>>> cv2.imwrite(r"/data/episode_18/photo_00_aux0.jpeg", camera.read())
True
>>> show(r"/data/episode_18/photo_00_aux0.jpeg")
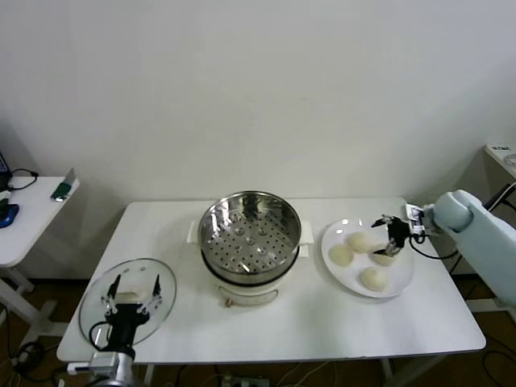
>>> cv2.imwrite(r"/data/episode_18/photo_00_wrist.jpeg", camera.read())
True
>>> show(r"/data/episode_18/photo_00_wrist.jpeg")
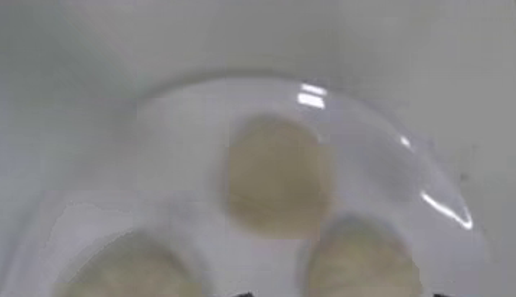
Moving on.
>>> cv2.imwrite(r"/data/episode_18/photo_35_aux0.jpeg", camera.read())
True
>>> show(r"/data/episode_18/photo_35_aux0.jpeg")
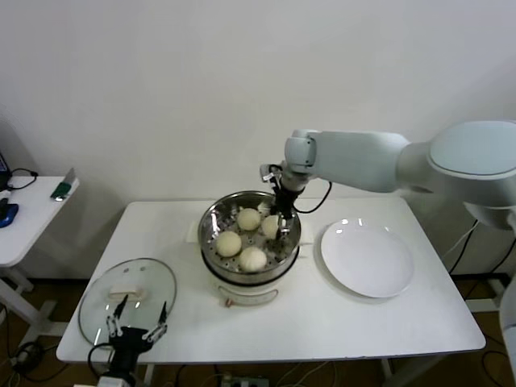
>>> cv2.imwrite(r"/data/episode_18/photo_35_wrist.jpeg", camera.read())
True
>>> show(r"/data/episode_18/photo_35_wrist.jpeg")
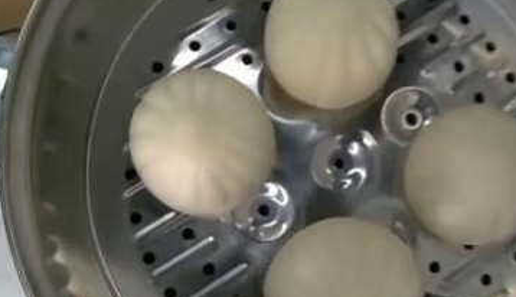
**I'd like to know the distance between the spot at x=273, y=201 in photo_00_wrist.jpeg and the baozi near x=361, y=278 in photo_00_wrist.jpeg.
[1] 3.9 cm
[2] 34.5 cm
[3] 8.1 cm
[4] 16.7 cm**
3

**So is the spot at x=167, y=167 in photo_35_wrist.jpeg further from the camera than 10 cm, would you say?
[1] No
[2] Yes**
2

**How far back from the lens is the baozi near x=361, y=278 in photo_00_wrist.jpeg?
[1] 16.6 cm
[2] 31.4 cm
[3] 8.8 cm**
2

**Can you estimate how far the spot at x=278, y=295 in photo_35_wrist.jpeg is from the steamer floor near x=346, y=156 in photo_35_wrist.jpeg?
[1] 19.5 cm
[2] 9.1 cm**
2

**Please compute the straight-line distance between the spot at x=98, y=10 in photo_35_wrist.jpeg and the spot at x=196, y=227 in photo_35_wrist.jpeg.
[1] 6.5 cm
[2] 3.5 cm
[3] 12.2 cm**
3

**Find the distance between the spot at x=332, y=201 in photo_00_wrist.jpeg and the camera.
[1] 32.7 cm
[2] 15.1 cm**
1

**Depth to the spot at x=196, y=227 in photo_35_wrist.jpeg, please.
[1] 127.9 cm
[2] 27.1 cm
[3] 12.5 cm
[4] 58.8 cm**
2

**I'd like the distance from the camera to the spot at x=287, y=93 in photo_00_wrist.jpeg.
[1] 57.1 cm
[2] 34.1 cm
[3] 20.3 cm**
2

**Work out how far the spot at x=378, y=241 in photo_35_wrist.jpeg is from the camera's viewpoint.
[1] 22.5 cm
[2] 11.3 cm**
1

